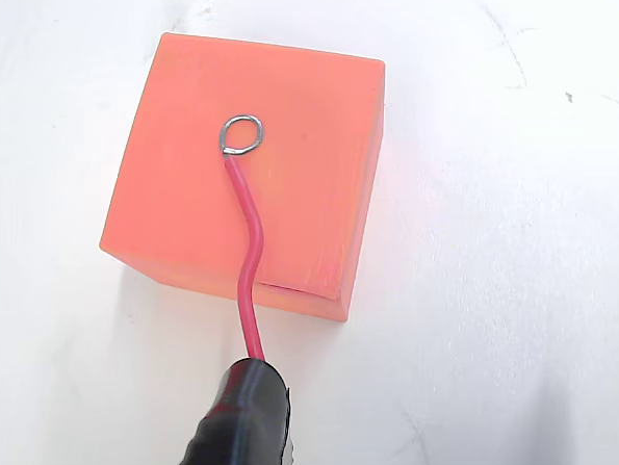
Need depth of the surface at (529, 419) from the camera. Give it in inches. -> 6.3 inches
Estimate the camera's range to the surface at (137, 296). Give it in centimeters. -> 17.7 centimeters
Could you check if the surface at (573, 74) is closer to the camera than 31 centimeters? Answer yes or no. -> yes
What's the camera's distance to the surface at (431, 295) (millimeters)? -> 169 millimeters
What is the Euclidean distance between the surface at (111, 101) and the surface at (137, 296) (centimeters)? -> 5.8 centimeters
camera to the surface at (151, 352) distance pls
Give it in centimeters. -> 17.3 centimeters
